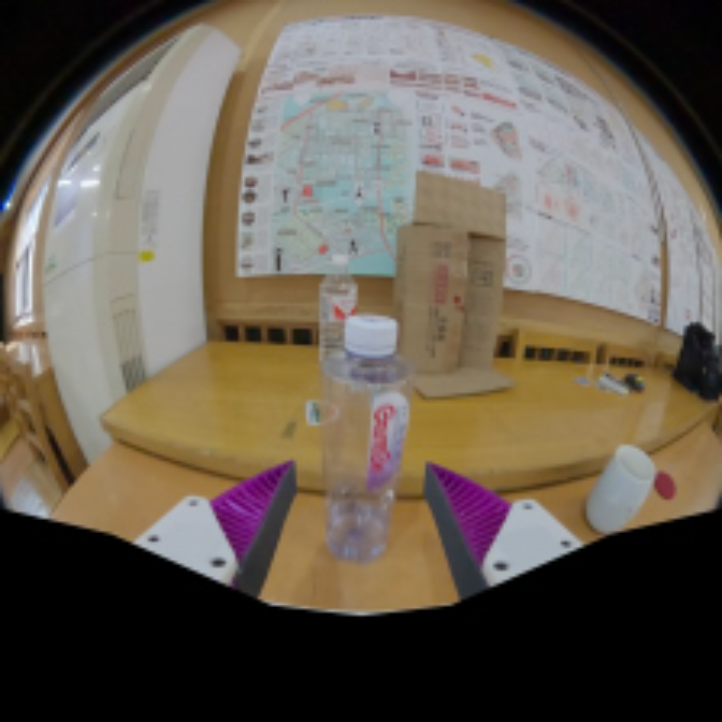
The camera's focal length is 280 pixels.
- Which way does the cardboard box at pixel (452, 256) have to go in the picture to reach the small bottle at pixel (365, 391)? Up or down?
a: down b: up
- a
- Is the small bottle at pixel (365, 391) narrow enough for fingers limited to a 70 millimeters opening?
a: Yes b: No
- a
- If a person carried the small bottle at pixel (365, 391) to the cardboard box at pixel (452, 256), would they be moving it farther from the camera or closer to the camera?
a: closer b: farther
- b
